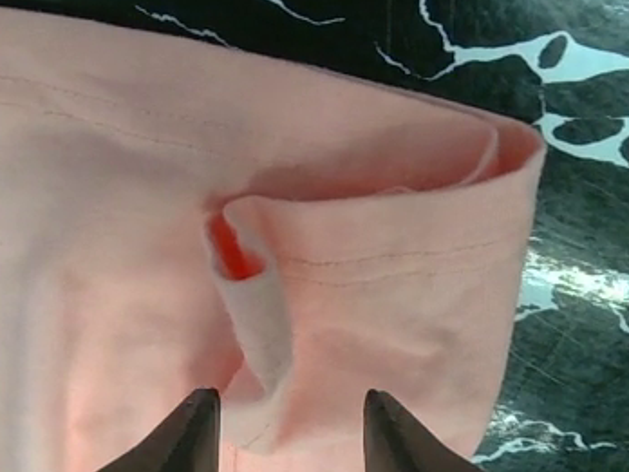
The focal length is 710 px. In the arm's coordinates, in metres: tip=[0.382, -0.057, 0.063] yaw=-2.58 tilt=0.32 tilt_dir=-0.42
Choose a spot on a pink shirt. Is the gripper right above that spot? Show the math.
Pink shirt: at (38, 201)
Going straight down, the gripper lands at: (321, 298)
Error right in the picture ≈ -0.076 m
Error up in the picture ≈ 0.020 m
Picture right, in the arm's axes = (cos(yaw), sin(yaw)) = (cos(-2.58), sin(-2.58)) = (-0.846, -0.533)
Picture up, in the arm's axes = (-sin(yaw), cos(yaw)) = (0.533, -0.846)
Move = error right · picture right + error up · picture up = -0.076 · (-0.846, -0.533) + 0.020 · (0.533, -0.846) = (0.075, 0.024) m
Target = tip + move = (0.382, -0.057) + (0.075, 0.024) = (0.457, -0.033) m
Distance to move = √(0.075² + 0.024²) = 0.079 m
Lined up (within 0.02 m)? 0.079 ≥ 0.02, so no
